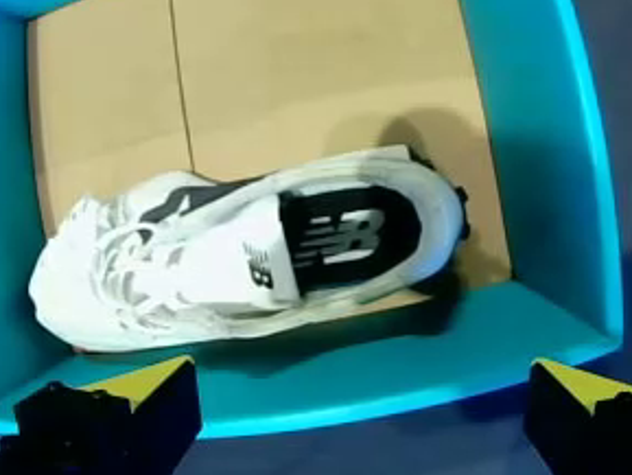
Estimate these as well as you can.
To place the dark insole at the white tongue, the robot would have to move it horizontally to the left in the image.
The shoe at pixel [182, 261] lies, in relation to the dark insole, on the left side of it in the image.
